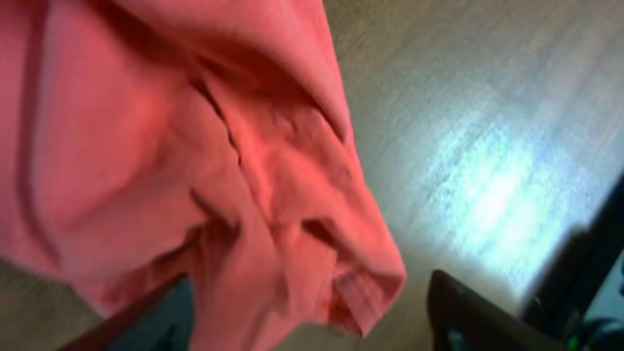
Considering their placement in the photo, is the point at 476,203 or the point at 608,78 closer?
the point at 476,203

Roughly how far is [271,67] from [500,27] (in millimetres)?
223

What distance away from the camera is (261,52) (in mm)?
135

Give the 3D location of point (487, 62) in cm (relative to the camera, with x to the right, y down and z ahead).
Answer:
(14.3, -9.3, 25.6)

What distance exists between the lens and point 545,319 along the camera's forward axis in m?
0.236

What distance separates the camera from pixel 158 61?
15.0cm

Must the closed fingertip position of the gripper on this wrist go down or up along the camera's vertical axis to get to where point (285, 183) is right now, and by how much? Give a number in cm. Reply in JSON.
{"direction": "up", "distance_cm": 3.0}

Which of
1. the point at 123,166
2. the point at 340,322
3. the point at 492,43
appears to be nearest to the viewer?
the point at 123,166

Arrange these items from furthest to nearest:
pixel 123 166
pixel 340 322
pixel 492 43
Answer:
pixel 492 43 > pixel 340 322 > pixel 123 166

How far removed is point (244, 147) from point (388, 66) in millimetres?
142

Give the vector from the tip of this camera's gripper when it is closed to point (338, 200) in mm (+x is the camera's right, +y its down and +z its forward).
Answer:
(15, -21, 76)

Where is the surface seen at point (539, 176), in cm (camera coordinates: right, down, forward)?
(18.2, 0.0, 25.1)

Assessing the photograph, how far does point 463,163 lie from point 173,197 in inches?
8.12

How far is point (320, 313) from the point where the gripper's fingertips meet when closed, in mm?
135

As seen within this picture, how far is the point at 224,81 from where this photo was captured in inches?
6.30

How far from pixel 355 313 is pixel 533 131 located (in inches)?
8.01

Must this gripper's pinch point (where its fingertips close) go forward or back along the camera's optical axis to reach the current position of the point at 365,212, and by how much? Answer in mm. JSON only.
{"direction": "forward", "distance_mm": 80}

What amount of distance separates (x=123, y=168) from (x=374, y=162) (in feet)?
0.526

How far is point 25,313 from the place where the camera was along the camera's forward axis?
0.194m

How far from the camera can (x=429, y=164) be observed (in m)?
0.240

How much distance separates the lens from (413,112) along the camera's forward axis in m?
0.243

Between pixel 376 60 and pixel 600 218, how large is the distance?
0.727 ft

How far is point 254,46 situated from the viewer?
13.2 cm

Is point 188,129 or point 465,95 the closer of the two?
point 188,129

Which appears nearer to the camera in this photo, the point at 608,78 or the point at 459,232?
the point at 459,232

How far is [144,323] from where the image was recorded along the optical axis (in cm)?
6.9

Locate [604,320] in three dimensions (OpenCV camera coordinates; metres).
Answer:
(0.191, 0.095, 0.207)
